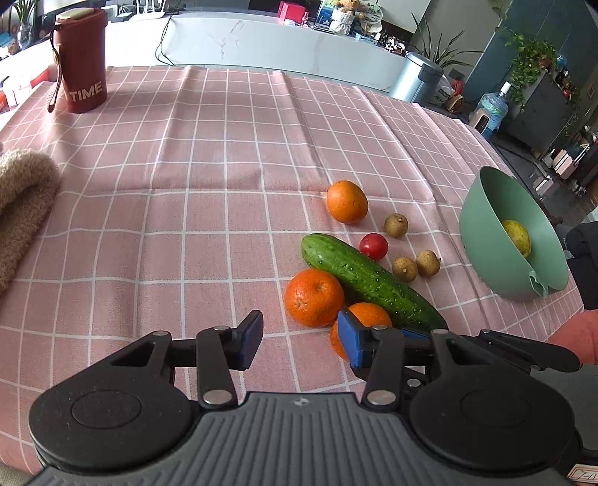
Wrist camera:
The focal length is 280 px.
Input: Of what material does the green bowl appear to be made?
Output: The green bowl appears to be made of plastic.
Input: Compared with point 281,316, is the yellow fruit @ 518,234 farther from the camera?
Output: Yes.
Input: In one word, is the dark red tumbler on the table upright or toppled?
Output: Upright
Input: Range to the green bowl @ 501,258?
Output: 24.1 cm.
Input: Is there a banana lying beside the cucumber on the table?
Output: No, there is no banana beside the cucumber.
